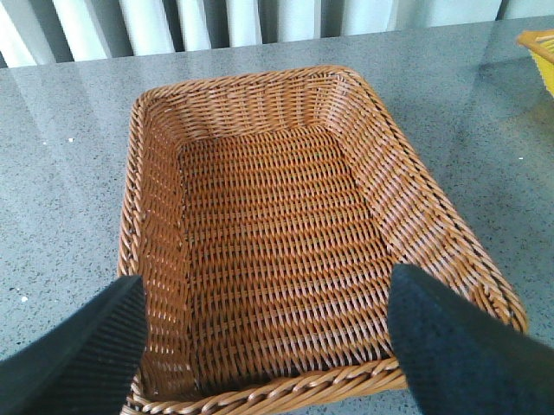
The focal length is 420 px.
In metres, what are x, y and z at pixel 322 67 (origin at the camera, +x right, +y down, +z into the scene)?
(0.049, -0.133, 0.468)

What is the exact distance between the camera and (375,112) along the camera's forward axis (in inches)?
16.05

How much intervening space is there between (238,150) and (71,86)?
0.946 feet

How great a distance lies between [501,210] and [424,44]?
1.166 feet

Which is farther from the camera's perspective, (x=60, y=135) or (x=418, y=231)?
(x=60, y=135)

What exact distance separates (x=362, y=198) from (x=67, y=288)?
0.263m

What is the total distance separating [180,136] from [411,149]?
0.787 ft

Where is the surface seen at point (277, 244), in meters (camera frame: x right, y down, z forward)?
(0.000, 0.047, 0.358)

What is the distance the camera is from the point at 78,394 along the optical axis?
75 mm

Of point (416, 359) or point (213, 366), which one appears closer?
point (416, 359)

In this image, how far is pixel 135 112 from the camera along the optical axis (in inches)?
16.23

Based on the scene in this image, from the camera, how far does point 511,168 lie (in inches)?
17.46

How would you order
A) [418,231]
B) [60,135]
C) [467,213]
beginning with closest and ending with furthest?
1. [418,231]
2. [467,213]
3. [60,135]

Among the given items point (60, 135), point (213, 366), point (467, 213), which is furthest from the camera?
point (60, 135)

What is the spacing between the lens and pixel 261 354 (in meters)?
0.290

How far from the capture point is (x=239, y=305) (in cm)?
31.7

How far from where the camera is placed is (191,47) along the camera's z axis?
651 mm

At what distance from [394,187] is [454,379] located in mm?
294

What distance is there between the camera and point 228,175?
424 millimetres

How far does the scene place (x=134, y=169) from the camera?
1.165ft

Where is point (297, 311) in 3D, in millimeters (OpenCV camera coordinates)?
(14, 91, 312)

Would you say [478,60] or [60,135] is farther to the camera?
[478,60]

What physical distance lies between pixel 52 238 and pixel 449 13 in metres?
0.668
